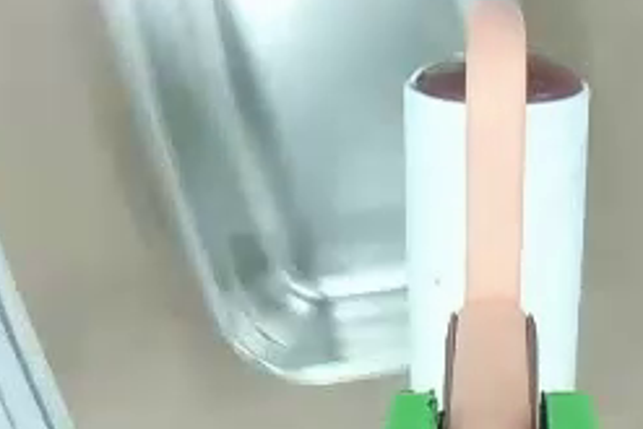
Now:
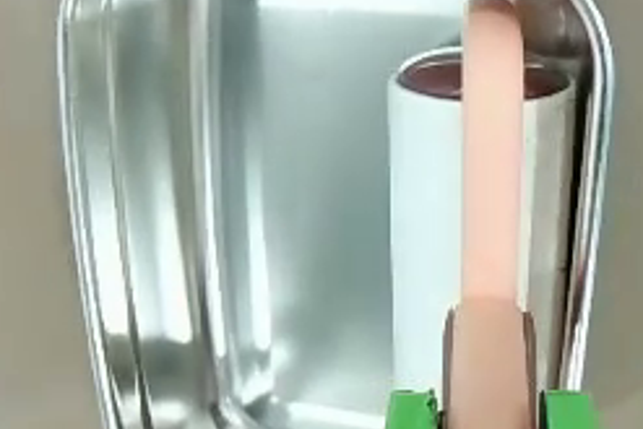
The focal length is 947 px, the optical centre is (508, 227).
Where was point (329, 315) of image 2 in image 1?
[341, 169]
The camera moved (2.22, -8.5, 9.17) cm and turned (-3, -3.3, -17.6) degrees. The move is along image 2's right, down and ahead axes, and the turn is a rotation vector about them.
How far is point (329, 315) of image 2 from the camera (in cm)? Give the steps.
Match in image 1: (341, 169)
Lens distortion: small
With the camera's turn undone = (341, 169) rotated by (3, 3.3, 17.6) degrees = (428, 81)
Parallax in y = 81 − 315 = -234 px
Pixels from centre = 81 − 227 = -146 px
Depth = (focal length × move down − pixels from centre × move ahead) ÷ parallax = (947 × (-8.5) − (-146) × 9.17) ÷ (-234) = (-8049.5 − (-1338.82)) ÷ (-234) = -6710.68 ÷ (-234) = 28.7 cm
